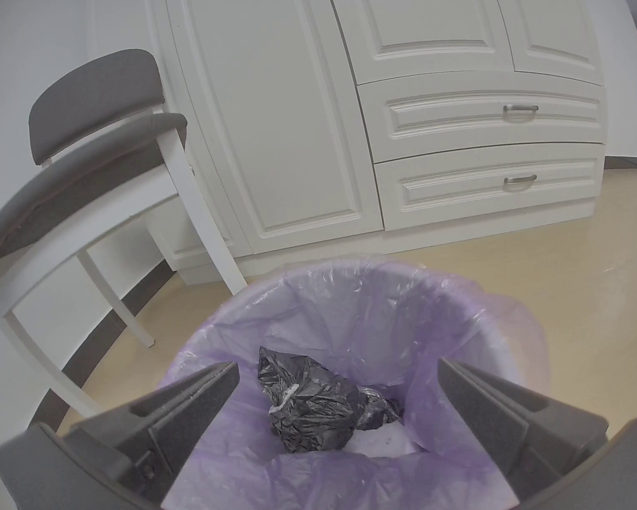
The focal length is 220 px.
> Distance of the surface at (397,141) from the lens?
440 mm
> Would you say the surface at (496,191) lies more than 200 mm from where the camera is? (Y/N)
Y
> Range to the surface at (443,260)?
517 mm
